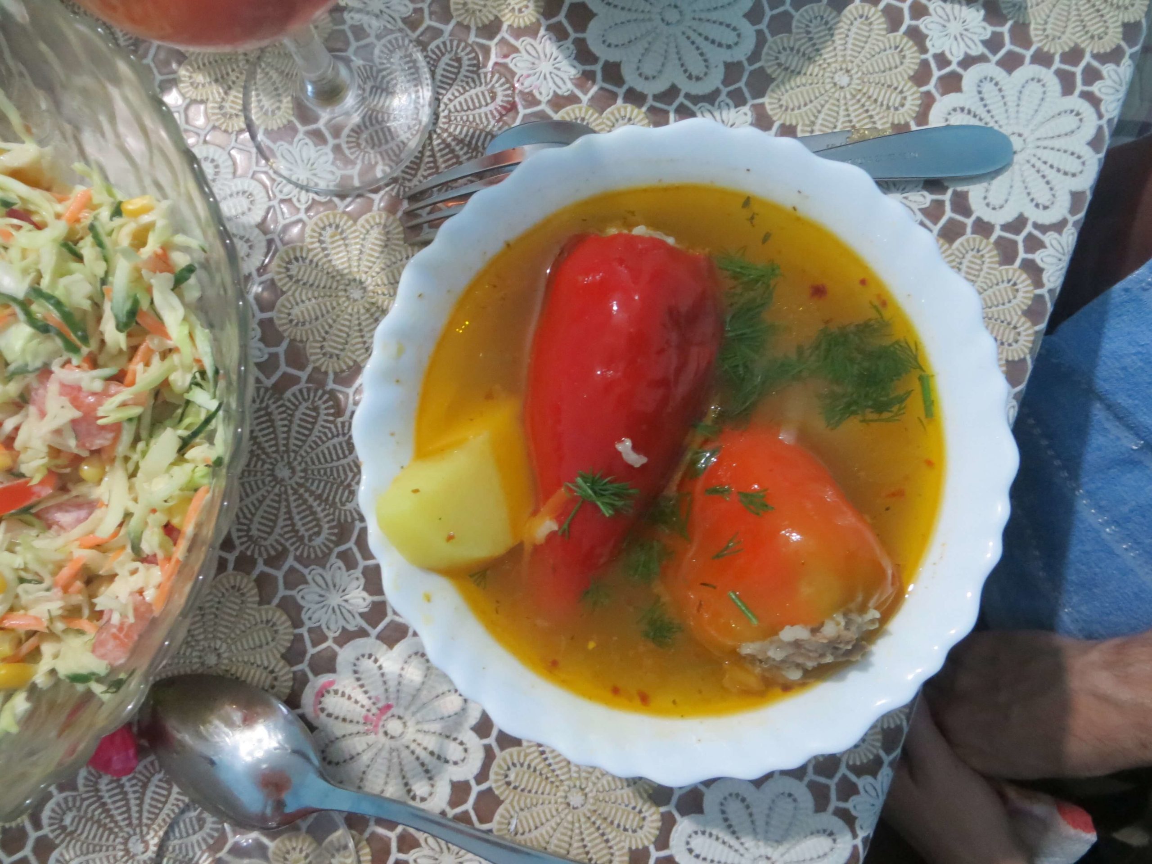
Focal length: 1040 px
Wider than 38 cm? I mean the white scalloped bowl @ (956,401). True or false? False
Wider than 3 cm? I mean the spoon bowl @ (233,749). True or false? True
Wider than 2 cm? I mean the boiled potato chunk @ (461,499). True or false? True
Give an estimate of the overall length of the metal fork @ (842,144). My estimate is 20.3 cm.
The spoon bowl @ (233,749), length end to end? About 6.7 cm, I think.
